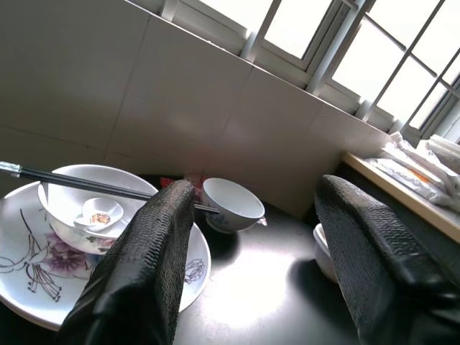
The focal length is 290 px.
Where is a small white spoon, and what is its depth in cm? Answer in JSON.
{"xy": [98, 210], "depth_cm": 32.4}
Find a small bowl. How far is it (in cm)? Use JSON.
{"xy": [62, 201], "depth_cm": 30.2}
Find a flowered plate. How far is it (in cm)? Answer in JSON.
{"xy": [45, 273], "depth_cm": 26.0}
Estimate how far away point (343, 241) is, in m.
0.079
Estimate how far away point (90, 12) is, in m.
0.398
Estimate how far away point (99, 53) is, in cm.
42.7
